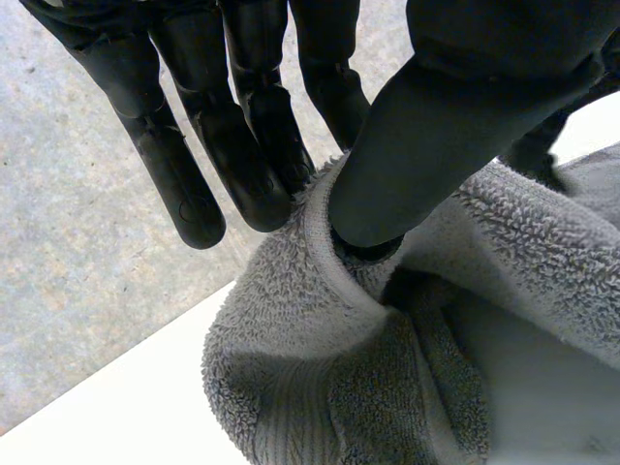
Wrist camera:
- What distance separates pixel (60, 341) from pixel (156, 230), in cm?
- Approximately 24.7 cm
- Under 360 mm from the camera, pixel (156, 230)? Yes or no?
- No
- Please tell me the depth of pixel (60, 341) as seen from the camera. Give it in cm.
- Approximately 64.9 cm
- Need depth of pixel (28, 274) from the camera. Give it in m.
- Approximately 0.627 m
